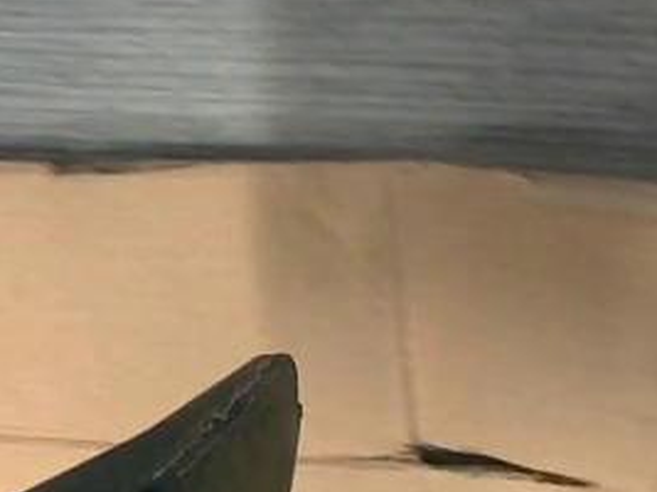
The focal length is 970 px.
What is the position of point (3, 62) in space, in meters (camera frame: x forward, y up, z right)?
(0.172, 0.031, -0.053)

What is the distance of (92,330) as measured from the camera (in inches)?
7.46

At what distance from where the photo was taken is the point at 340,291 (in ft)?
0.561

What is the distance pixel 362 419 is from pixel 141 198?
0.056 meters

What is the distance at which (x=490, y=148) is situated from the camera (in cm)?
15.3

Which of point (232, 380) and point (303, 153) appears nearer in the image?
point (232, 380)

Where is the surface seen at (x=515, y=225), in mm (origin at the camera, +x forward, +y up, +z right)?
(157, 3, 31)

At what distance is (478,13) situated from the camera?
0.145 m

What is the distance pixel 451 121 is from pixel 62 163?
69 millimetres

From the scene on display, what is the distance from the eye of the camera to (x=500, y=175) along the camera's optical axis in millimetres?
154

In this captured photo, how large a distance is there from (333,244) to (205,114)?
30mm

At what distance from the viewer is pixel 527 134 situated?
150mm

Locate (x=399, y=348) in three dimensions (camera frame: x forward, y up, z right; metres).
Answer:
(0.173, -0.018, 0.013)

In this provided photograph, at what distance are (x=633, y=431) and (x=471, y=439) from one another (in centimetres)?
3.0

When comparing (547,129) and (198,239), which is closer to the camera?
(547,129)

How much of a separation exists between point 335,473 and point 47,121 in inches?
3.23

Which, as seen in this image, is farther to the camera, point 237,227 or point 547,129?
point 237,227

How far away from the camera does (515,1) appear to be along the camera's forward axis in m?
0.143

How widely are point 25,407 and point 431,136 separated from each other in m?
0.102

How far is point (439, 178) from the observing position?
0.516ft

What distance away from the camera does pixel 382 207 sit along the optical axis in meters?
0.162
